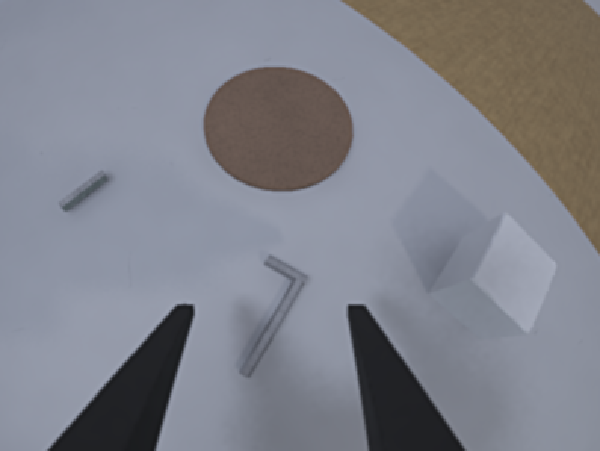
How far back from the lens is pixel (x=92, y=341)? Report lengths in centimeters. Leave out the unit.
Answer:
17.1
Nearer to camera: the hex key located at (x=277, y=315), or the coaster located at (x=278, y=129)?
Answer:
hex key
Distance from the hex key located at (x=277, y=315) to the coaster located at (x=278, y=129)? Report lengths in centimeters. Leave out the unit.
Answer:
11.8
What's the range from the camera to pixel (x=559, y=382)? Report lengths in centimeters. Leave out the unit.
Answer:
19.8
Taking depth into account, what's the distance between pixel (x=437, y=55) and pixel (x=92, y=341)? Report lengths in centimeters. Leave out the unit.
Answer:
184.5
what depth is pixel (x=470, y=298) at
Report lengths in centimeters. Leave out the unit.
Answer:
17.4
